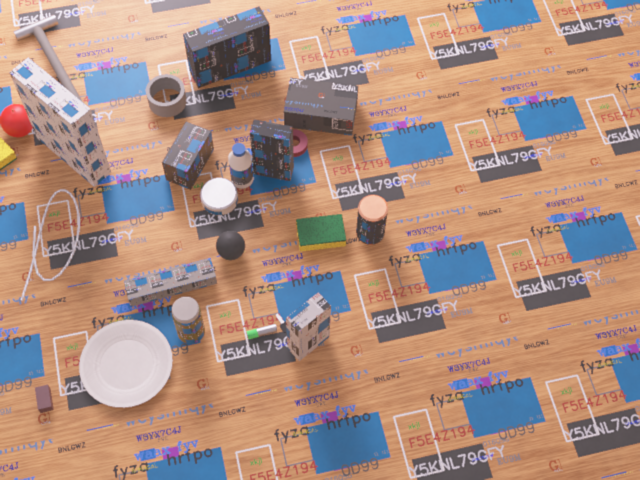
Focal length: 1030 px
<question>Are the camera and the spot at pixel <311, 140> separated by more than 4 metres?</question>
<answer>no</answer>
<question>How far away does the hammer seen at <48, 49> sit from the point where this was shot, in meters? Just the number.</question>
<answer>2.57</answer>
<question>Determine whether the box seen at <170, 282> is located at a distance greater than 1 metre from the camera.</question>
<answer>yes</answer>
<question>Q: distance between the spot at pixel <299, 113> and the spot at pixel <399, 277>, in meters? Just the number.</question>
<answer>0.46</answer>
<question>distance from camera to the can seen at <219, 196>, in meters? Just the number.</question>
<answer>2.37</answer>
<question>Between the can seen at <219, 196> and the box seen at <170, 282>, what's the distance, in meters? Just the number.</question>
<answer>0.24</answer>
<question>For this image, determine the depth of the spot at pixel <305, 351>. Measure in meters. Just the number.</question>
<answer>2.20</answer>
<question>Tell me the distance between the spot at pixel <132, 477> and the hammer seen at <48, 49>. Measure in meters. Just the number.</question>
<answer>1.11</answer>
